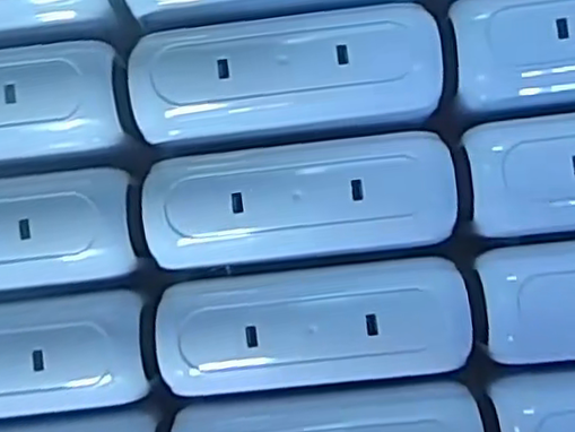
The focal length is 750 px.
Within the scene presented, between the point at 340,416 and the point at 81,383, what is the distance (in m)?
0.063

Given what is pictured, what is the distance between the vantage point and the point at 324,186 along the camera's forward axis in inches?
6.97

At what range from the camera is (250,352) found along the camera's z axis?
179mm

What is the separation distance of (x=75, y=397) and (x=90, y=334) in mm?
16

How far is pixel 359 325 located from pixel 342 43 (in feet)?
0.219

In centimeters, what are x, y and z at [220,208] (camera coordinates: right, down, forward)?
(-1.6, -0.2, 17.8)

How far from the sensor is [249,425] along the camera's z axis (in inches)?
7.17

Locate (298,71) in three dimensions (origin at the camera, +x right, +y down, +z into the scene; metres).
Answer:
(0.003, -0.034, 0.177)

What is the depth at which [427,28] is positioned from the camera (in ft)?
0.588

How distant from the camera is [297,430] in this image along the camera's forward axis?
0.590ft

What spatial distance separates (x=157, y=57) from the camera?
0.178m

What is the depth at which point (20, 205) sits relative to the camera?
17.8cm

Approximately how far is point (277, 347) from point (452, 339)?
1.65 inches

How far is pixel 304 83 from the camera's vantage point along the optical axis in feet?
0.582

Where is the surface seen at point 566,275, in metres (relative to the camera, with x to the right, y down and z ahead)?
(0.069, 0.015, 0.188)

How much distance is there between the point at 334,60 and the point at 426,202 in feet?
0.132

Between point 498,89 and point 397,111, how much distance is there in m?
0.029

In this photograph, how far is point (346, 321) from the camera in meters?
0.177
